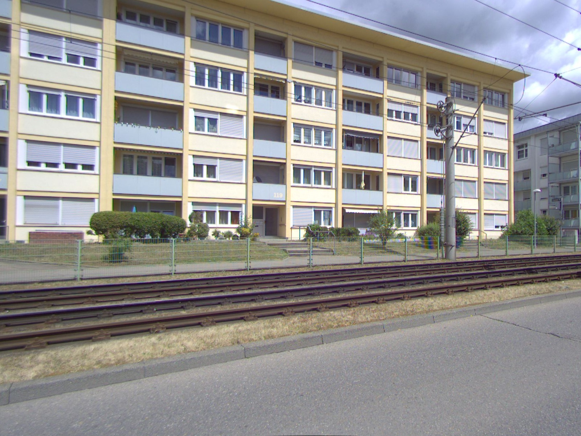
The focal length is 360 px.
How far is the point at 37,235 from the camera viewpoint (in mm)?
17944

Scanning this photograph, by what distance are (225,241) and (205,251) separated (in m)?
2.88

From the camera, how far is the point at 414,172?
1072 inches

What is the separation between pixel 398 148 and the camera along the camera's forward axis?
87.7 feet

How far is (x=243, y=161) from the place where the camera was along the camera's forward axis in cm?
2239

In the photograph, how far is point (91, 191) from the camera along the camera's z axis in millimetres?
19435

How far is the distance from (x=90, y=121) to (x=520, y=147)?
5026cm

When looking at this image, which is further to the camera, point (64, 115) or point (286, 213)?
point (286, 213)

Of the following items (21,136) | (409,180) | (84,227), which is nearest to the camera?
(84,227)

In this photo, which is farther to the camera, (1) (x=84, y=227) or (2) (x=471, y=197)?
(2) (x=471, y=197)

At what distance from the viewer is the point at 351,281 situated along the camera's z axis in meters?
9.48

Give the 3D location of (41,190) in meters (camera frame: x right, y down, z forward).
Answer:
(-12.29, -1.32, 18.71)

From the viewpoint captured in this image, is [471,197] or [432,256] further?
[471,197]

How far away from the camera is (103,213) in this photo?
1738 cm

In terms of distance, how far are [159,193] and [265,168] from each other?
22.2 feet

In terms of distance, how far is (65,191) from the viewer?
62.5 ft

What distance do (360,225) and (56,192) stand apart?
728 inches

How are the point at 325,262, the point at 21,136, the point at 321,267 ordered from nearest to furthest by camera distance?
1. the point at 321,267
2. the point at 325,262
3. the point at 21,136

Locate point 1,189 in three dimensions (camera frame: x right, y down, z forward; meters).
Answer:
(-13.66, -1.31, 18.01)

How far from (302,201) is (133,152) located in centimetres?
1038

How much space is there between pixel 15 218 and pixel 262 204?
41.7ft

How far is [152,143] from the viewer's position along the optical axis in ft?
66.9

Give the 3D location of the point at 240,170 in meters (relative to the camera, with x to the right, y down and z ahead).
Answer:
(-3.02, -2.84, 22.33)
